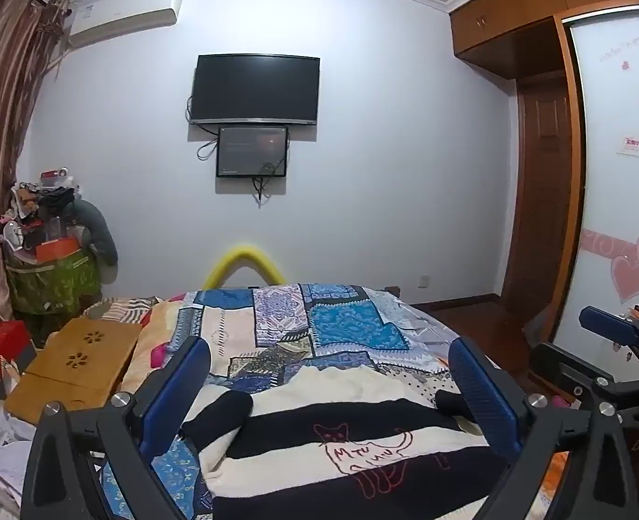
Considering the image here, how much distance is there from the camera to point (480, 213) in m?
2.043

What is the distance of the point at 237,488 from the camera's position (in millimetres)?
264

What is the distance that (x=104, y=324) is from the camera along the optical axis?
77.2 cm

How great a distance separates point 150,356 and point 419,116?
1998 millimetres

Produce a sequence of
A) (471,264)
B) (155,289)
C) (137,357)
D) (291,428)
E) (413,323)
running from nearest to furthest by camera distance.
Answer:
(291,428) → (137,357) → (413,323) → (155,289) → (471,264)

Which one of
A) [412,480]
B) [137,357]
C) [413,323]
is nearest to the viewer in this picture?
[412,480]

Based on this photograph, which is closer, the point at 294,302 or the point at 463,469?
the point at 463,469

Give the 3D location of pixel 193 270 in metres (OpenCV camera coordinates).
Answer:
(-0.772, 0.063, 1.641)

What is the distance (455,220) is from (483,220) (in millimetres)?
315

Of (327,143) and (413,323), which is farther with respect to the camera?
(327,143)

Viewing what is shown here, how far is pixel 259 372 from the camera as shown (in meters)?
0.578

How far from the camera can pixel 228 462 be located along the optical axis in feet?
1.032

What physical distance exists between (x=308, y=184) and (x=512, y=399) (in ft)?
5.532

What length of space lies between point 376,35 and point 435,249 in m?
1.615

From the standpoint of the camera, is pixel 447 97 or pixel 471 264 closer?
pixel 447 97

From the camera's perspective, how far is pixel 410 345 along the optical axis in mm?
736

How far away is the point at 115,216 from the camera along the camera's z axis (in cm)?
143.0

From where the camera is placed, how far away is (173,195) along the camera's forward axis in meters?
1.503

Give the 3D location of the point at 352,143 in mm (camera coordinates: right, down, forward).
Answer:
(201, -719, 1669)

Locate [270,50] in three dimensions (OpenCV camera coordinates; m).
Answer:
(-0.312, -1.269, 1.387)

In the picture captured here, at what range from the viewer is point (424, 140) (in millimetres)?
1768

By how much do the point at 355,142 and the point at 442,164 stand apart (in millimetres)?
683

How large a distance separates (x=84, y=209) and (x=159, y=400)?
1714 mm
